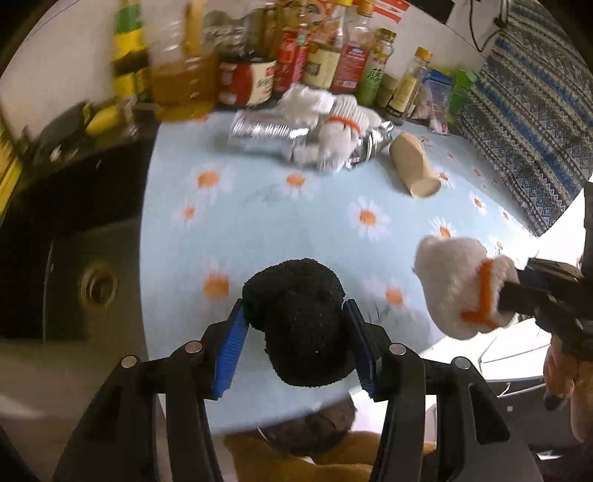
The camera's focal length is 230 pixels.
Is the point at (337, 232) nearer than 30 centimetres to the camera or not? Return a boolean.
true
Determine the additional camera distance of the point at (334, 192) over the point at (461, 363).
21.3 centimetres
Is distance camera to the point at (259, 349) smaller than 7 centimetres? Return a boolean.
false
